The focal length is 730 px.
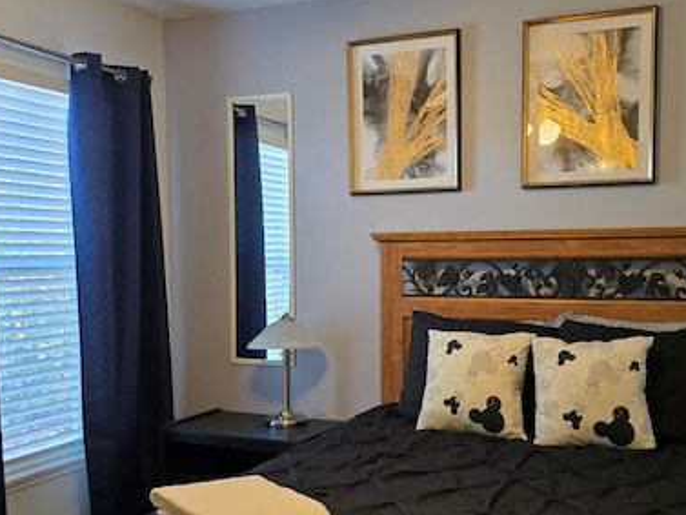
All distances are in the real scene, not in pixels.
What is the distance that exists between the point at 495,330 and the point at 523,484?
2.79 feet

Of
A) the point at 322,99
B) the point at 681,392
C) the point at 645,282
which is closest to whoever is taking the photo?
the point at 681,392

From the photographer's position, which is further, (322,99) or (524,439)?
(322,99)

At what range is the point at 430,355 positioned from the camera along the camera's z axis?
2676 mm

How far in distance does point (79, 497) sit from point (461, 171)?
85.5 inches

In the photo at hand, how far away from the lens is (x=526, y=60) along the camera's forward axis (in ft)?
9.87

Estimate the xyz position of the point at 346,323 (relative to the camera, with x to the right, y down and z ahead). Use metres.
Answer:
(0.02, 0.30, 3.37)

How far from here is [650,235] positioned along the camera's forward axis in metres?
2.73

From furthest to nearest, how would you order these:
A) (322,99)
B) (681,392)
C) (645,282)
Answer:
(322,99), (645,282), (681,392)

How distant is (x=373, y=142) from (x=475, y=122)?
0.47 m

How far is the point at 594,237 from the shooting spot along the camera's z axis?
2.83m

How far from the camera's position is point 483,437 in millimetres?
2402

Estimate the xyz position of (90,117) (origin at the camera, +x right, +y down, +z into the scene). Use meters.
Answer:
(-1.04, -0.58, 3.13)

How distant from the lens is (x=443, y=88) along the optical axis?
3.17 m

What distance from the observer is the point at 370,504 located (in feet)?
5.82

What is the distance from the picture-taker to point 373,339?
130 inches

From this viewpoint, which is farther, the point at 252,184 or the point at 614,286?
the point at 252,184

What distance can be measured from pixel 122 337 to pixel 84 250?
16.7 inches

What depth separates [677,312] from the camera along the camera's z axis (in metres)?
2.69

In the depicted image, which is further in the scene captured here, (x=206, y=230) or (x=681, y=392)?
(x=206, y=230)

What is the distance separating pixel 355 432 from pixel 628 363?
936 millimetres

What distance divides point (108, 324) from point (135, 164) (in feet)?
2.36

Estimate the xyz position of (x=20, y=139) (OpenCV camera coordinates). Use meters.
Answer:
(-1.27, -0.47, 3.01)
